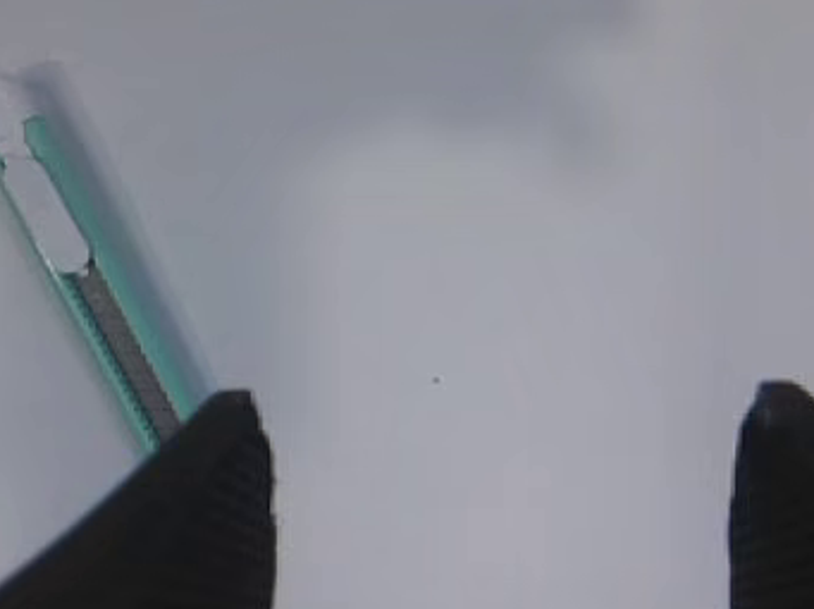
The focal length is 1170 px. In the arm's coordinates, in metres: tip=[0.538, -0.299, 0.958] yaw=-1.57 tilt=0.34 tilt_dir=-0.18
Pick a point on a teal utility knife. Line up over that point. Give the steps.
Teal utility knife: at (44, 189)
Going straight down, the gripper lands at: (438, 215)
Error right in the picture: about -0.091 m
Error up in the picture: about 0.007 m
Picture right, in the arm's axes = (cos(yaw), sin(yaw)) = (cos(-1.57), sin(-1.57)) = (0.001, -1.000)
Picture up, in the arm's axes = (-sin(yaw), cos(yaw)) = (1.000, 0.001)
Move = error right * picture right + error up * picture up = -0.091 * (0.001, -1.000) + 0.007 * (1.000, 0.001) = (0.007, 0.091) m
New position = tip + move = (0.538, -0.299) + (0.007, 0.091) = (0.545, -0.208) m
Distance to move = sqrt(0.007^2 + 0.091^2) = 0.091 m
Lined up to begin with (within 0.02 m)? 0.091 >= 0.02, so no
